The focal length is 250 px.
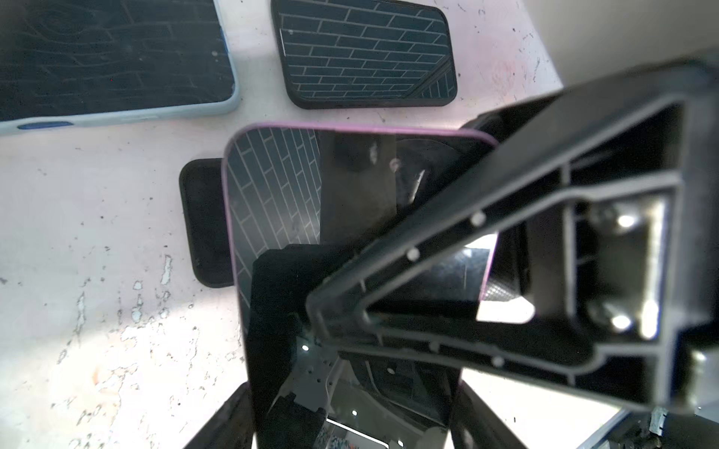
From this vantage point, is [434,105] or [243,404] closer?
[243,404]

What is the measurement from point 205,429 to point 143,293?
12.2cm

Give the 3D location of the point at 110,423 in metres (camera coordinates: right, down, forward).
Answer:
(-0.138, 0.095, 0.144)

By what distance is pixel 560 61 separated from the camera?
0.289m

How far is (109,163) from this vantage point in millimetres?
144

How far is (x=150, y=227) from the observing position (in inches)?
5.91

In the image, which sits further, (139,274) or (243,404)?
(139,274)

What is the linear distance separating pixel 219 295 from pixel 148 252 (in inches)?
1.82

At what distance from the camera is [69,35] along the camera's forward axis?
0.429 ft

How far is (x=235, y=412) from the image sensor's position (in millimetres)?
71

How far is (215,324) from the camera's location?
0.534 ft

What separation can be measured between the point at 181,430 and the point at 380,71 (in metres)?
0.272

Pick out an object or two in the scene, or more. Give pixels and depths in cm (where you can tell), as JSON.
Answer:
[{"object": "purple-edged phone", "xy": [272, 194]}, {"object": "black case", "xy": [206, 221], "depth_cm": 15.2}]

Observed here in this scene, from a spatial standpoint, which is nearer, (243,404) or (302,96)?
(243,404)

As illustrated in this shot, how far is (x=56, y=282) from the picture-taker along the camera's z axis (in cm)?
13.6

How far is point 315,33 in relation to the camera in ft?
0.582

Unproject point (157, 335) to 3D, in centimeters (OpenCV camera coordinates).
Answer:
(-11.6, 5.1, 15.2)

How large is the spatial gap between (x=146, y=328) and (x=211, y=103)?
132 mm
